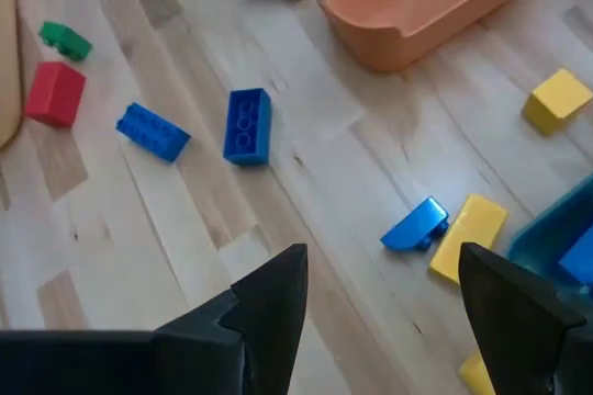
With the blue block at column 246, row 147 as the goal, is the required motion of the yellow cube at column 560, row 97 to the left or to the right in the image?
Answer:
left
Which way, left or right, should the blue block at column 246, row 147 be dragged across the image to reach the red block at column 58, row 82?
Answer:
left
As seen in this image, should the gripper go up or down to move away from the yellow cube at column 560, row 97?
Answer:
down
